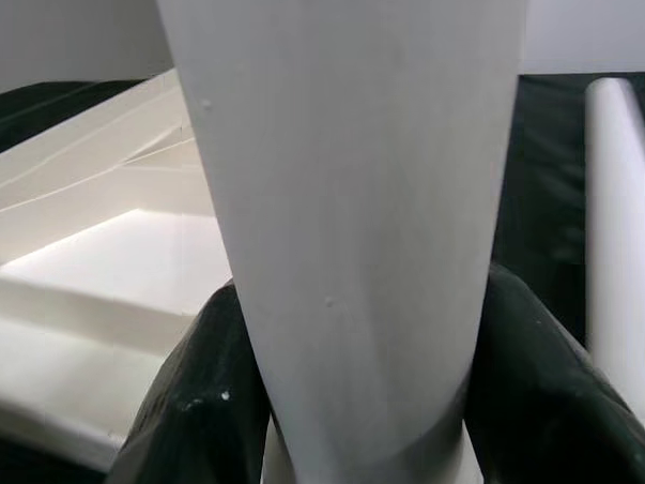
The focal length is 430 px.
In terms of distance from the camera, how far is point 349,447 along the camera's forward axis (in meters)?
0.065

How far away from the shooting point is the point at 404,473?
0.069 m

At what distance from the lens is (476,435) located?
0.221 feet

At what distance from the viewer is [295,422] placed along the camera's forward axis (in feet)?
0.214

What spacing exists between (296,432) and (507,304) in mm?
38

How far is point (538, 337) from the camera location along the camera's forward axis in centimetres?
6.1

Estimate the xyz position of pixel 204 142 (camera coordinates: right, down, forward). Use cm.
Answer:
(-1.5, -1.3, 5.5)

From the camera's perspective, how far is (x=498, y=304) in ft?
0.218

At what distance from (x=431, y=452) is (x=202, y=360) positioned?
3.8cm

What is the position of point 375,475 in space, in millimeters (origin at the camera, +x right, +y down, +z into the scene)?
(8, 37, 69)

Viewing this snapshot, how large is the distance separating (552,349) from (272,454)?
0.046 meters

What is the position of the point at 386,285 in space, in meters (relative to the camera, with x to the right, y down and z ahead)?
(0.008, 0.005, 0.053)

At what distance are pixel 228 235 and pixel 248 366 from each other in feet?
0.065

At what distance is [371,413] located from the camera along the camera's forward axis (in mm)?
61

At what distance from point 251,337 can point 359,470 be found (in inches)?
1.10

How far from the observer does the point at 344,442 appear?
2.54 inches

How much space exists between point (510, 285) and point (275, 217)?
4.2 centimetres

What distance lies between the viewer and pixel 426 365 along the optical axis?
0.057 meters
